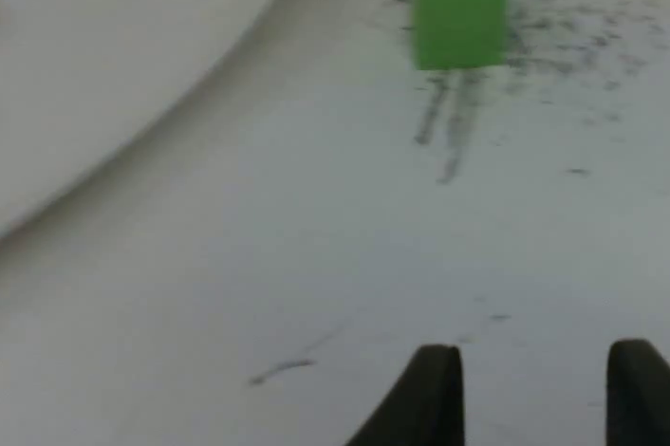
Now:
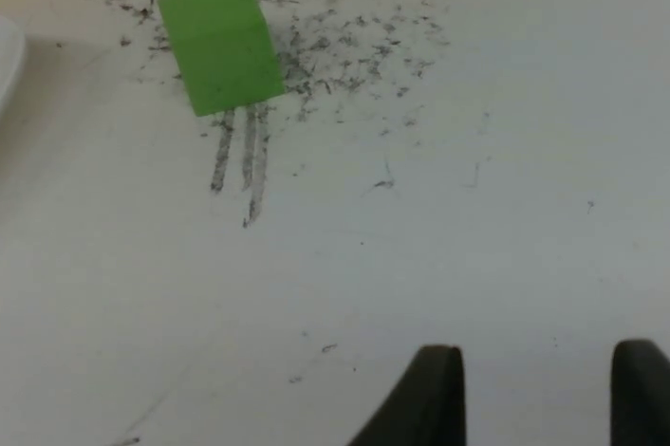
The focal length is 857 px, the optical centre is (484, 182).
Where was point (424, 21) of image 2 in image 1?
[647, 21]
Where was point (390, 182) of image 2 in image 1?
[584, 172]
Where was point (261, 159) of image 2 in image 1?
[467, 122]
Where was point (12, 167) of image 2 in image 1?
[249, 78]
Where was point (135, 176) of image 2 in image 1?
[352, 111]
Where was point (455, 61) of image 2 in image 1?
out of view
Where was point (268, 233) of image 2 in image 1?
[460, 193]
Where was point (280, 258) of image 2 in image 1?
[468, 219]
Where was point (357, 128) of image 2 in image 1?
[562, 112]
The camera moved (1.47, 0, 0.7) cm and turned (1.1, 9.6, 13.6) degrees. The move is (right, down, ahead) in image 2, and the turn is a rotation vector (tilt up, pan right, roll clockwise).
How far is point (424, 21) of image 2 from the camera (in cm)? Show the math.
Same point in image 1: (647, 21)
Lens distortion: small
Corrected for the turn = (647, 21) rotated by (-1.1, -9.6, -13.6) degrees = (463, 24)
Parallax in x = 463 − 424 = 39 px
Pixels from centre = 463 − 484 = -21 px
Depth = (focal length × move right − pixels from centre × move ahead) ÷ parallax = (857 × 1.47 − (-21) × 0.7) ÷ 39 = (1259.79 − (-14.7)) ÷ 39 = 1274.49 ÷ 39 = 32.7 cm
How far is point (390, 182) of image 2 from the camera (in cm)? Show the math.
Same point in image 1: (584, 172)
Lens distortion: small
Corrected for the turn = (584, 172) rotated by (-1.1, -9.6, -13.6) degrees = (438, 182)
Parallax in x = 438 − 390 = 48 px
Pixels from centre = 438 − 484 = -46 px
Depth = (focal length × move right − pixels from centre × move ahead) ÷ parallax = (857 × 1.47 − (-46) × 0.7) ÷ 48 = (1259.79 − (-32.2)) ÷ 48 = 1291.99 ÷ 48 = 26.9 cm
